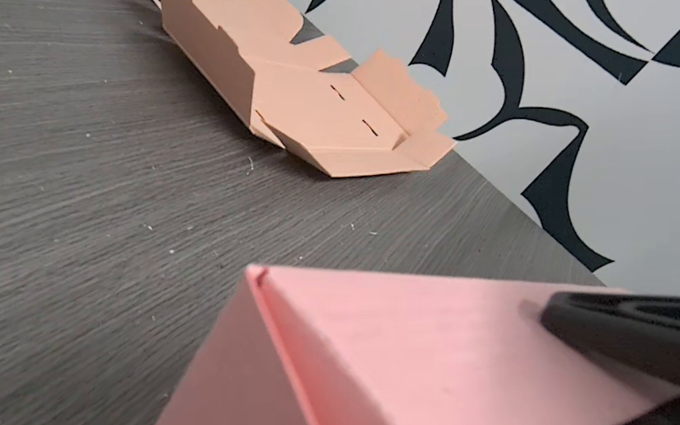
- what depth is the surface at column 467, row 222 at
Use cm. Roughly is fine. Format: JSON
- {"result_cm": 48}
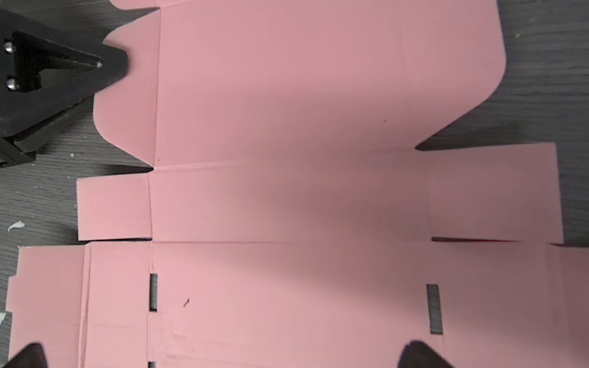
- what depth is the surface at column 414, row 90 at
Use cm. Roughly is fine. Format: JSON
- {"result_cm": 19}
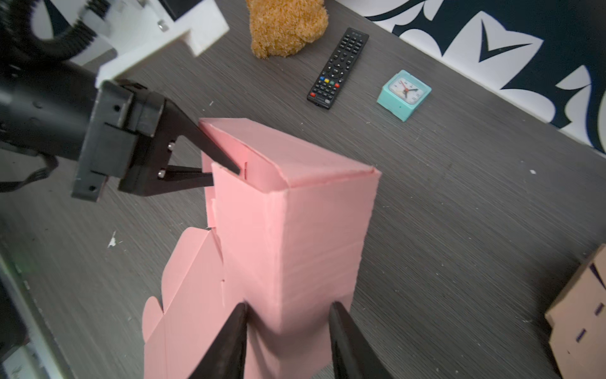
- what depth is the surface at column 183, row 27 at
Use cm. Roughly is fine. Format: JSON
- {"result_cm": 14}
